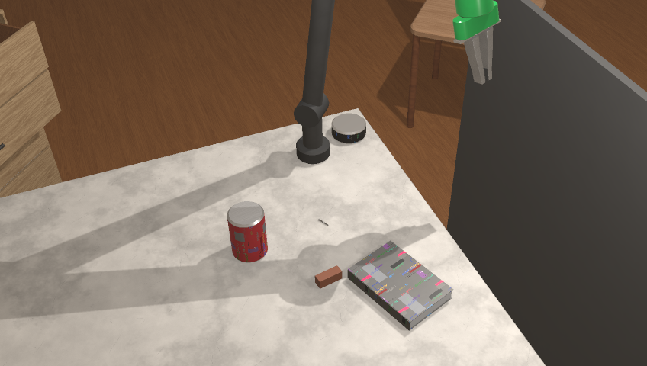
* **the block at pixel (328, 277) camera distance:** 1.4m.
* **the book at pixel (400, 284) depth value:** 1.4m.
* **farther one between the spot at (296, 90) and the can at pixel (349, 128):** The spot at (296, 90).
